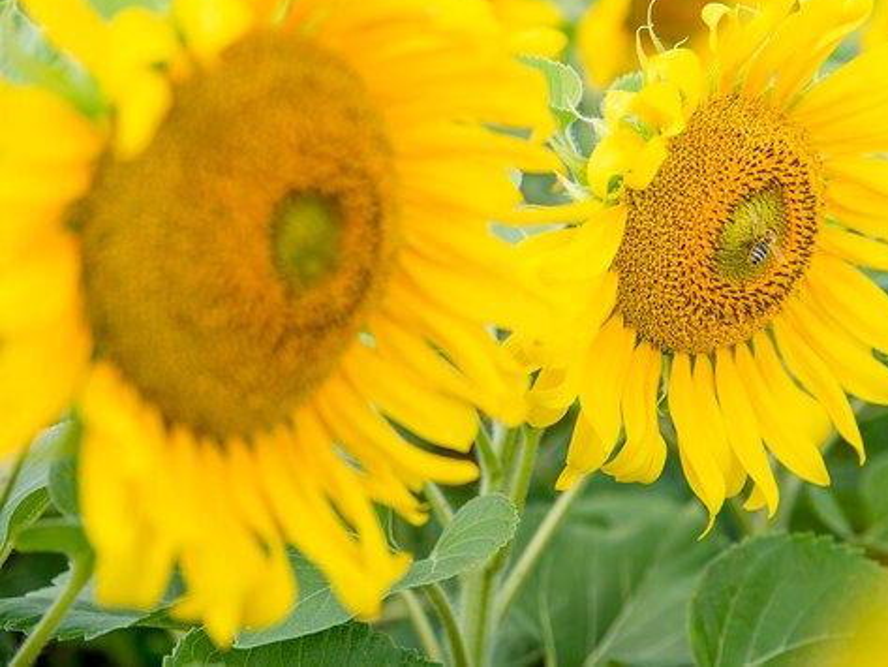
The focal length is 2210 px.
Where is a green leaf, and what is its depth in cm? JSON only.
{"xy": [440, 566], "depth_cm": 71.4}
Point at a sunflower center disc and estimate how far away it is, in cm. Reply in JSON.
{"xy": [243, 237], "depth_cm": 63.6}
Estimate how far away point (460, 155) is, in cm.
68.7
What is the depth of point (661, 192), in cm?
74.1
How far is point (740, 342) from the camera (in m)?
0.779
